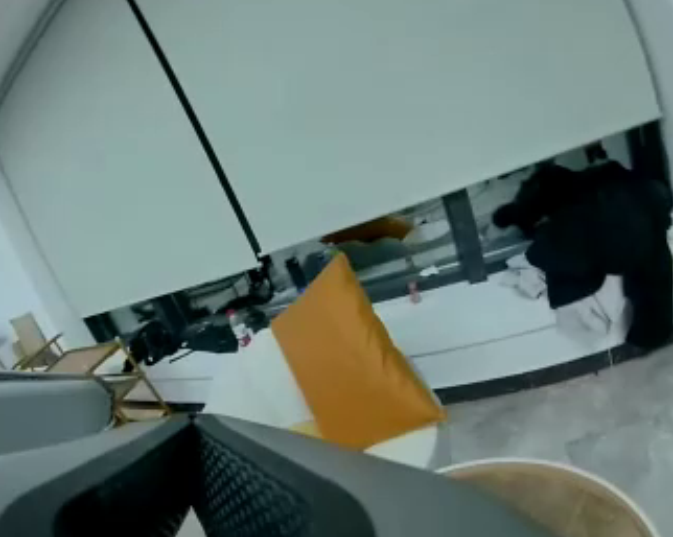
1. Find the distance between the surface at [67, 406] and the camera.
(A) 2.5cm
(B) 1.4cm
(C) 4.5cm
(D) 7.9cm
D
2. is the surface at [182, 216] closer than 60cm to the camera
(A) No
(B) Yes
A
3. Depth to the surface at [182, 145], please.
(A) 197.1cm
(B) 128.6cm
B
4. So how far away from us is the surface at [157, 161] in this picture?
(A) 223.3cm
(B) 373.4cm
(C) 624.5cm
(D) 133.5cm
D
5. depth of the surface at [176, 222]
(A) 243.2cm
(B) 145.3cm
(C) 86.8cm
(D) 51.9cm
B
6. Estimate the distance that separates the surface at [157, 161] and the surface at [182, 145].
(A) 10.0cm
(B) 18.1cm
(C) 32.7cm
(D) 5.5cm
B
